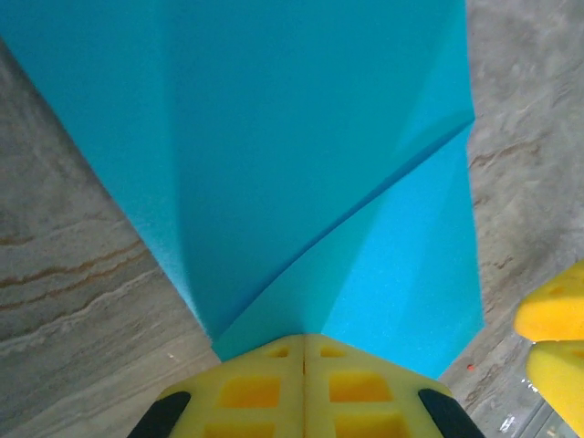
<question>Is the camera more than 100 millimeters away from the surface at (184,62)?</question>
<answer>no</answer>
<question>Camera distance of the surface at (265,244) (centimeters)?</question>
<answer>About 8.1 centimeters.</answer>
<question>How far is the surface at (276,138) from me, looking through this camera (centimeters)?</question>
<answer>The depth is 7.6 centimeters.</answer>
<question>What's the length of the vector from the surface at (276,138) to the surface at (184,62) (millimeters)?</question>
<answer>23 millimeters or so.</answer>
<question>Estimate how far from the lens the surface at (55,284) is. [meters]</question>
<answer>Close to 0.061 meters.</answer>
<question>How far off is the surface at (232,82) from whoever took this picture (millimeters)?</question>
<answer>About 68 millimeters.</answer>
